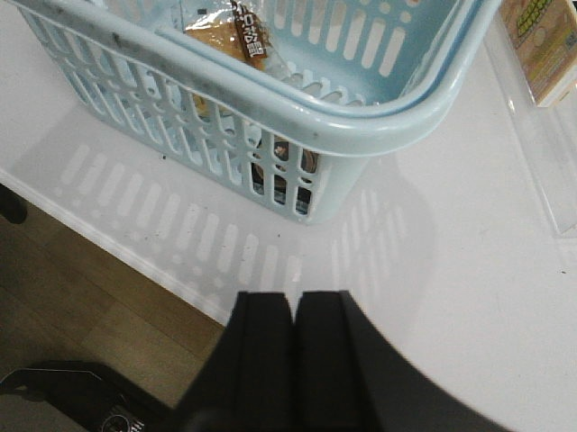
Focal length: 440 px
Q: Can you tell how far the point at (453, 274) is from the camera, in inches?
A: The point at (453, 274) appears at a camera distance of 14.6 in.
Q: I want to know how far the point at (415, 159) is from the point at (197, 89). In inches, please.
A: The point at (197, 89) lies at a distance from the point at (415, 159) of about 10.2 in.
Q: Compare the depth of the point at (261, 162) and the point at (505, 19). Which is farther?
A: Looking at the point at (261, 162) and the point at (505, 19), the one further back is the point at (505, 19).
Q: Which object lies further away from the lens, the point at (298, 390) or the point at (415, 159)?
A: Depth comparison of the point at (298, 390) and the point at (415, 159): the farther is the point at (415, 159).
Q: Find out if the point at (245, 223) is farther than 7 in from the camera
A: yes
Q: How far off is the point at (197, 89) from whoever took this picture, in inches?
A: Seen from the camera, the point at (197, 89) lies at a depth of 8.7 in.
